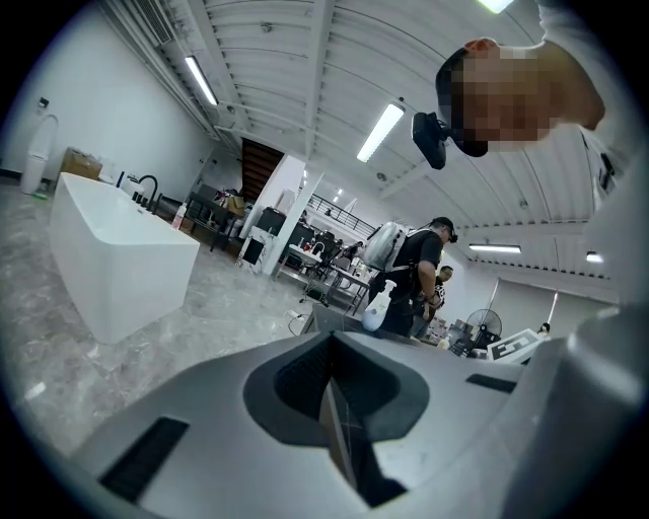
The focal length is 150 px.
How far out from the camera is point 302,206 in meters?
3.012

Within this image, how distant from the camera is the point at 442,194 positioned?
87.41 inches

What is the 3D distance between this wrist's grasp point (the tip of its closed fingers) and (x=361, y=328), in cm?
37.1

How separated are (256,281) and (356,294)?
2.034m

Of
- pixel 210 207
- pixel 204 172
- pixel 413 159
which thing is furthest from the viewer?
pixel 204 172

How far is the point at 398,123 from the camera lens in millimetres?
1467

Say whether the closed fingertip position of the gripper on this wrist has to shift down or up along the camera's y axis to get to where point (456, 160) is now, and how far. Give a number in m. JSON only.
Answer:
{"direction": "up", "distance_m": 1.331}

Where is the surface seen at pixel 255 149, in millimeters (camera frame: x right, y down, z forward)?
(-1784, -2683, 3168)

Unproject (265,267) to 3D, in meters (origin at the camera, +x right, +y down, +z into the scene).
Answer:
(-1.214, 0.214, 2.911)

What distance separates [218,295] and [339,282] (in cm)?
239.9

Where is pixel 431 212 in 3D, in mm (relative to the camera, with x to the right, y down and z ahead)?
(2328, -976, 2930)

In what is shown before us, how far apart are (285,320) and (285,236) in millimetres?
1780

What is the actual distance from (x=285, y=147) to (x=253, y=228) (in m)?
1.894

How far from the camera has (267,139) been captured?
2.699 metres

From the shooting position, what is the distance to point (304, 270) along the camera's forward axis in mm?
3533

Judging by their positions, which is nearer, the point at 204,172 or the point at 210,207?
the point at 210,207

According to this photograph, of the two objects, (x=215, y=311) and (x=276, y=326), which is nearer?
(x=215, y=311)

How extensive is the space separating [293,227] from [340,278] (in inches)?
57.83

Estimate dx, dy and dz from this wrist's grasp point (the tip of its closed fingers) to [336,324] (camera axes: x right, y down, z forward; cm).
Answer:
(1.8, 12.8, 27.3)

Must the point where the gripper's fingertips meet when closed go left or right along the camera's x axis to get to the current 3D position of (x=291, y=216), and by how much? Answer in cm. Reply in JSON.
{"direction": "left", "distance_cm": 70.6}

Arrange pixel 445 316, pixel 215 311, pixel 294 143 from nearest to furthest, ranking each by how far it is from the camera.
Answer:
1. pixel 215 311
2. pixel 294 143
3. pixel 445 316

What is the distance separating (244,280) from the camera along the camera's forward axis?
211.1cm

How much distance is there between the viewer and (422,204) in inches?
112.60

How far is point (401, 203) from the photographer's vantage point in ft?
10.786

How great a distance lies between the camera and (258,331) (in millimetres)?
1235

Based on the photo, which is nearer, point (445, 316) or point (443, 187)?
point (443, 187)

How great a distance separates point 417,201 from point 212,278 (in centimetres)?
383.3
